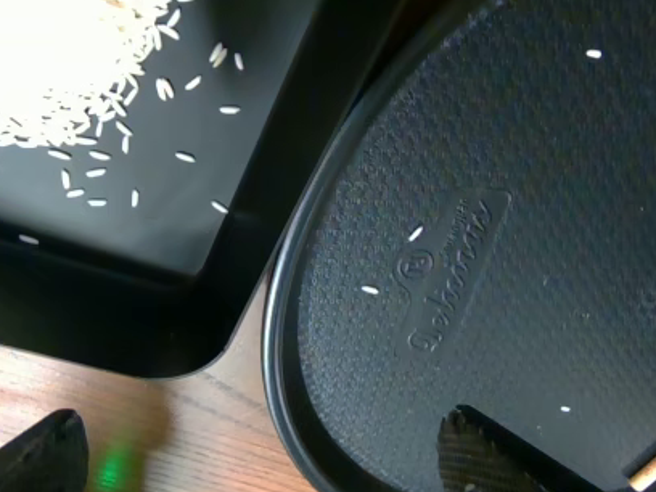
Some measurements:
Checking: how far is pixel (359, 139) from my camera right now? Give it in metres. 0.176 metres.
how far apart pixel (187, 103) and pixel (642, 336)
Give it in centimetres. 23.4 centimetres.
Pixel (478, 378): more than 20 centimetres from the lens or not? Yep.
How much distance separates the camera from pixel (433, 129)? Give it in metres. 0.183 metres.
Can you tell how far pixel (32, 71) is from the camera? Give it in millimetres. 150 millimetres.
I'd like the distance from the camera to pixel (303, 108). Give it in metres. 0.167 metres.
